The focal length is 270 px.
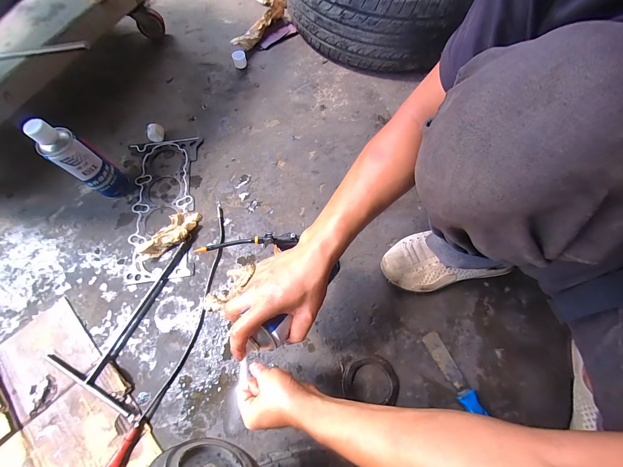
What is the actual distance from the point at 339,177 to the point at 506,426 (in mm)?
512

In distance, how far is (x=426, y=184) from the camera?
7.52 inches

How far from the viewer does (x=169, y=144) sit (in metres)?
0.67

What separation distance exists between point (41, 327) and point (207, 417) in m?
0.37

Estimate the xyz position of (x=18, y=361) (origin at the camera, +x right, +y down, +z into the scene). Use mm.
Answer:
(-538, 235, 492)

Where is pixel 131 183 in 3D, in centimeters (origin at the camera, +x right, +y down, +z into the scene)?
(-42.7, -11.8, 63.5)

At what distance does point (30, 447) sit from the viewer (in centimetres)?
44.6

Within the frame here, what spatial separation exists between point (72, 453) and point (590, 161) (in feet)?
2.40

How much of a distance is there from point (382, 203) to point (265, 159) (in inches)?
15.29

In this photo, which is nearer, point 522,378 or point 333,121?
point 522,378

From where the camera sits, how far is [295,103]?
717mm

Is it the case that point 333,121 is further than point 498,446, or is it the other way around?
point 333,121

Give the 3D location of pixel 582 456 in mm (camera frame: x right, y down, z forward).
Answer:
(184, 151, 181)

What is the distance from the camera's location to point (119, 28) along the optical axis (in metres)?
0.74

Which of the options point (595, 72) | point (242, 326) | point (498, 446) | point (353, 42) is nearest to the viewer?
point (595, 72)

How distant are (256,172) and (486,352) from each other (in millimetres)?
601

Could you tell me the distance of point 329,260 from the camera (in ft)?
1.06

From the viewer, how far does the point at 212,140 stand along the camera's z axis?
2.207 feet

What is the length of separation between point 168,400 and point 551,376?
683 millimetres

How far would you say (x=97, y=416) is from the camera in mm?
459

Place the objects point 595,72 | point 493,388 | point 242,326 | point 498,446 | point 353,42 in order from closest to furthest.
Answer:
point 595,72 → point 498,446 → point 242,326 → point 493,388 → point 353,42

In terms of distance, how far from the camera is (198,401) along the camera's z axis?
469mm

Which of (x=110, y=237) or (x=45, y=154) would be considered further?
(x=110, y=237)
